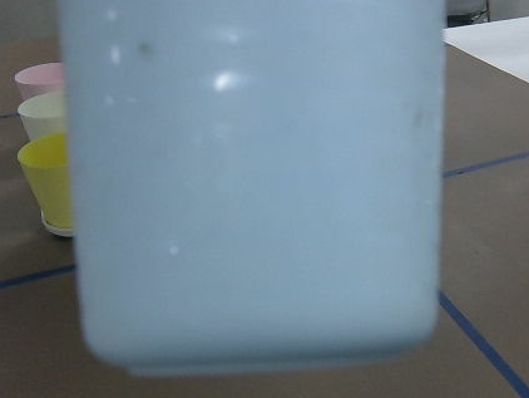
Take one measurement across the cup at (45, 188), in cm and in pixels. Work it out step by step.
Physical size ≈ 9.3 cm
Edges: (41, 138), (49, 231)
Apparent size = √((49 − 41)² + (231 − 138)²) = 93 px
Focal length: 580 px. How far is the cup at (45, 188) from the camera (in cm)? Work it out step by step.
Depth = focal length × physical size / apparent size = 580 × 9.3 / 93 = 58.0 cm
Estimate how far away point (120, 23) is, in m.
0.10
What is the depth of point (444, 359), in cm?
43.6
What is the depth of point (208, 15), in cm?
9.3
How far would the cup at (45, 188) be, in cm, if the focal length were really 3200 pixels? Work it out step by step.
Depth = focal length × physical size / apparent size = 3200 × 9.3 / 93 = 320.0 cm
